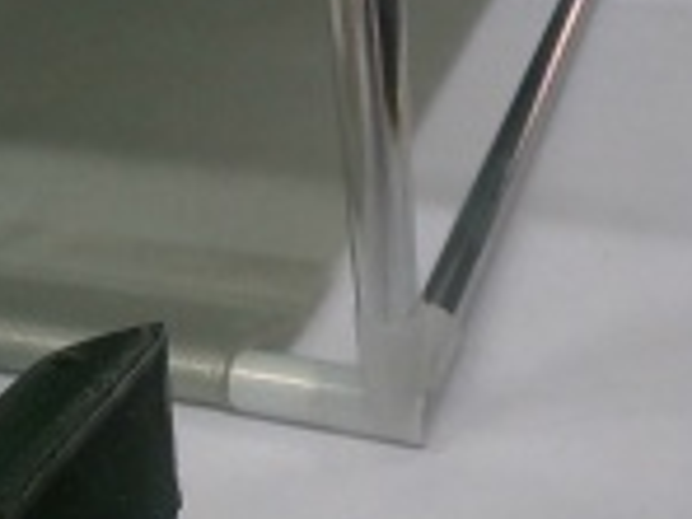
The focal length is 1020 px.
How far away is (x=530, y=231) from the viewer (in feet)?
0.740

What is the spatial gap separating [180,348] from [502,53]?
152mm

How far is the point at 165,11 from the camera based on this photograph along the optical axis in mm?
344

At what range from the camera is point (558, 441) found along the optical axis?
171mm

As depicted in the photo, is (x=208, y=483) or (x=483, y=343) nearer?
(x=208, y=483)

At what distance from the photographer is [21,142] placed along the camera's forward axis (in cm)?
27.7

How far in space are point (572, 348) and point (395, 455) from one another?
0.143 ft

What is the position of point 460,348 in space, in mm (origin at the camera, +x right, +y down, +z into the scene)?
(22, 17, 194)

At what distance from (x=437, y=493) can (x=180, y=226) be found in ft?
0.326

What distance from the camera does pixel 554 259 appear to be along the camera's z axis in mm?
216

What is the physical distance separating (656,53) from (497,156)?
0.290ft

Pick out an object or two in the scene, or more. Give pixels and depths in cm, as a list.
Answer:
- two-shelf metal rack [367,67]: 13.6 cm

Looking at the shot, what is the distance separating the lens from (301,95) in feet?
0.942

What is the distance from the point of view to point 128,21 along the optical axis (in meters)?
0.341

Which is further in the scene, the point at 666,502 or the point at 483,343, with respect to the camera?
the point at 483,343

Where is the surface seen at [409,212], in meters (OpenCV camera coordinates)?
(0.010, -0.007, 0.153)

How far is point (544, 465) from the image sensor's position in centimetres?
16.8
